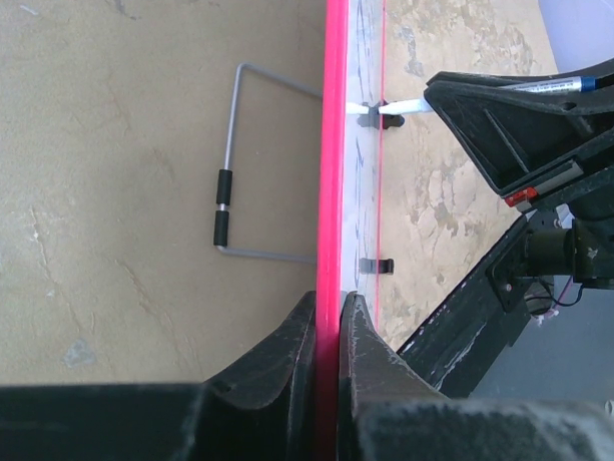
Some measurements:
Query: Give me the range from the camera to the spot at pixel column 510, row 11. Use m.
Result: 0.592 metres.
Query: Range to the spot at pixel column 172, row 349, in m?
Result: 0.313 metres.
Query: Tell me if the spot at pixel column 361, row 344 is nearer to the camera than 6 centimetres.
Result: No.
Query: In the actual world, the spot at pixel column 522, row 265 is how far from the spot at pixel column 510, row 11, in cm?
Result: 36.7 centimetres.
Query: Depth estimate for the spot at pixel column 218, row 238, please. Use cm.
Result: 33.1 centimetres.
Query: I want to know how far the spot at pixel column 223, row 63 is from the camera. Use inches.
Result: 13.6 inches.
